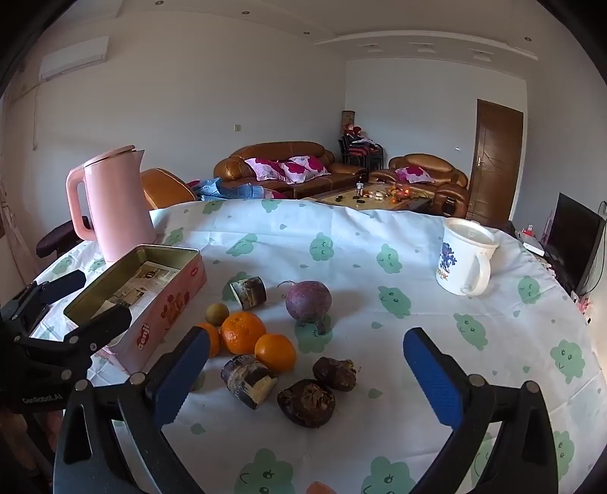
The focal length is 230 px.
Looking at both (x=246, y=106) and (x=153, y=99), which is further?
(x=246, y=106)

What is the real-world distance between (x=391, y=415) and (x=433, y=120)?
14.443 ft

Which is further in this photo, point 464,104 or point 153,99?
point 464,104

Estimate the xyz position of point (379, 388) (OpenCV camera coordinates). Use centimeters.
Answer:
(6.9, 11.9, 18.8)

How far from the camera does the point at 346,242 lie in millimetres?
421

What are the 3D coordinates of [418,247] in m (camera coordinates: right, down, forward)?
(0.205, -0.025, 0.391)

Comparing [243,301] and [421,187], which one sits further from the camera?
[421,187]

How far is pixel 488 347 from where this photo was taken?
0.691 ft

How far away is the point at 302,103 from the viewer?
3.163 m

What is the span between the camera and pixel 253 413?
0.167 meters

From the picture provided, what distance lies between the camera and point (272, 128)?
9.714ft

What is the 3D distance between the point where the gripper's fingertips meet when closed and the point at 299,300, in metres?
0.117

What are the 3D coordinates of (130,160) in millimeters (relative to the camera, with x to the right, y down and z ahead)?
(-335, -192, 318)

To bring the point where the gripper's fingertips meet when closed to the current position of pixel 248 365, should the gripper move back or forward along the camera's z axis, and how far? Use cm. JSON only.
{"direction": "forward", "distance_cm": 4.5}

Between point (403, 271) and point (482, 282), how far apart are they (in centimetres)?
13.9

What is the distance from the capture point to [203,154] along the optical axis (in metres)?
2.368

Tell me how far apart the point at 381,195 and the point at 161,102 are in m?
2.495

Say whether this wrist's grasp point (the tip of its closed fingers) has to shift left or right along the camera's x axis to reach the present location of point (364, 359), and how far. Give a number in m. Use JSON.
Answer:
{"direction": "right", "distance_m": 0.058}

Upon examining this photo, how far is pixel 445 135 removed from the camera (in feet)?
9.951

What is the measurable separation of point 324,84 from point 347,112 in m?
0.832

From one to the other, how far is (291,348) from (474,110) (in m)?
4.463

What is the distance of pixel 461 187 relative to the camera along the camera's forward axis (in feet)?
9.265

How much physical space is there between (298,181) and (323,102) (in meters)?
2.148

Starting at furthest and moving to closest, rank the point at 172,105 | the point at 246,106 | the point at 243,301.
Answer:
the point at 246,106, the point at 172,105, the point at 243,301

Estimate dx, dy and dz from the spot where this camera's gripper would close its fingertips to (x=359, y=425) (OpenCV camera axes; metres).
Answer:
(0.043, 0.101, 0.028)

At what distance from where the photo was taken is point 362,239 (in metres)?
0.414

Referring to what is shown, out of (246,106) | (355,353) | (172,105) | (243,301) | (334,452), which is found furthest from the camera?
(246,106)
